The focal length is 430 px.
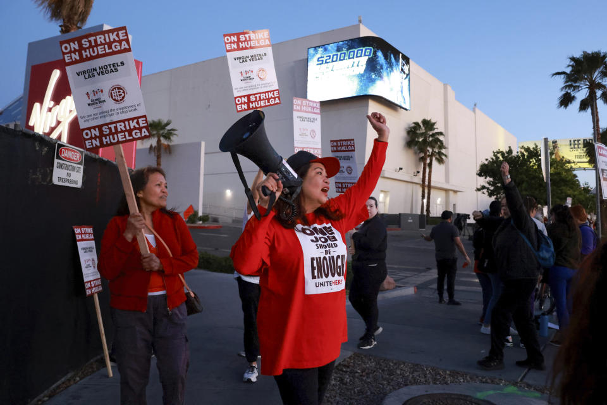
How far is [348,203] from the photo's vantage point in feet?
9.45

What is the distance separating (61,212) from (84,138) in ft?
3.37

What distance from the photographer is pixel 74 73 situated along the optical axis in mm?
3467

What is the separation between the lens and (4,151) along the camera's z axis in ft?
10.5

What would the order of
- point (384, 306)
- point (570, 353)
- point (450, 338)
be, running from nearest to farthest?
point (570, 353), point (450, 338), point (384, 306)

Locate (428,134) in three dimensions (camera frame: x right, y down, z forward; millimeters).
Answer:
(12544, -6828, 42906)

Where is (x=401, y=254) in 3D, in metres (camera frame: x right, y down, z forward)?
(4.38, 2.30, 19.05)

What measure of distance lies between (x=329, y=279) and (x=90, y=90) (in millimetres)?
2528

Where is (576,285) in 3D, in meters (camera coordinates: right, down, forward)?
(0.70, 0.21, 1.10)

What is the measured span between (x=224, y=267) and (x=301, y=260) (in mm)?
9776

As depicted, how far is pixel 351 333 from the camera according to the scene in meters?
6.08

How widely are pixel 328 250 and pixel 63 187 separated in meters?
3.01

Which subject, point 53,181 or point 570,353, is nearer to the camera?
point 570,353

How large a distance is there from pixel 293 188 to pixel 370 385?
283 centimetres

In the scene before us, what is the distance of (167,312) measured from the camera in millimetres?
2883

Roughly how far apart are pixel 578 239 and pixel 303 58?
126ft

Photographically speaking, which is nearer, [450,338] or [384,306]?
[450,338]

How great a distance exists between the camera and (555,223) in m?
5.93

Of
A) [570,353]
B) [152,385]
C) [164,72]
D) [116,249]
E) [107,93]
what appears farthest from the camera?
[164,72]

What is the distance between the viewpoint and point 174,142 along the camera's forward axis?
49375mm

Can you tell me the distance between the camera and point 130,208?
9.41 ft

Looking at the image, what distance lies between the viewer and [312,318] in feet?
7.59
